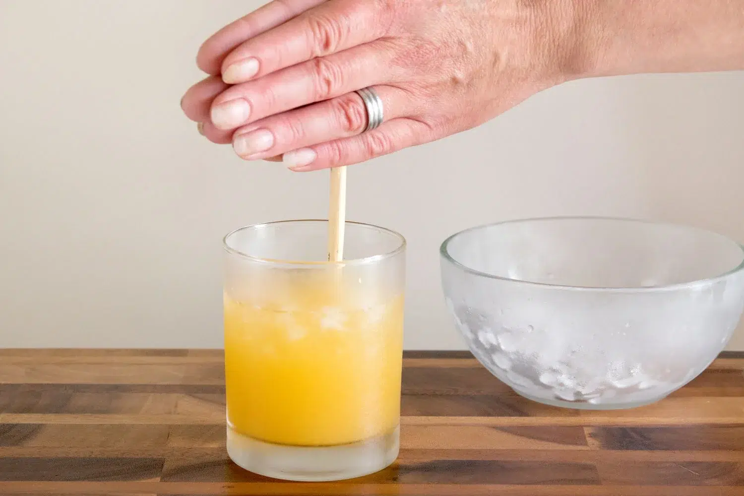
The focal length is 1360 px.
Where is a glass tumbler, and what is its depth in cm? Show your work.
Pixel: (313, 349)
Endpoints: (313, 220), (313, 479)
Size in the image = 479 - 220 = 259 px
Physical size: about 11.5 cm
Depth = focal length * physical size / size in the image = 1360 * 11.5 / 259 = 60.4 cm
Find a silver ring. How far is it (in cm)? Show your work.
Pixel: (372, 107)
Endpoints: (367, 86), (376, 126)
Size in the image = sqrt((376 - 367)^2 + (126 - 86)^2) = 41 px
Physical size: about 1.9 cm
Depth = focal length * physical size / size in the image = 1360 * 1.9 / 41 = 63.0 cm
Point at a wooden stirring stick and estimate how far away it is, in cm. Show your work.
Pixel: (337, 214)
Endpoints: (335, 261), (339, 167)
Size in the image = sqrt((339 - 335)^2 + (261 - 167)^2) = 94 px
Physical size: about 4.1 cm
Depth = focal length * physical size / size in the image = 1360 * 4.1 / 94 = 59.3 cm
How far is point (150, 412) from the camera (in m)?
0.682
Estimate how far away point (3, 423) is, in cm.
66.5
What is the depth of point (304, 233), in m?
0.646
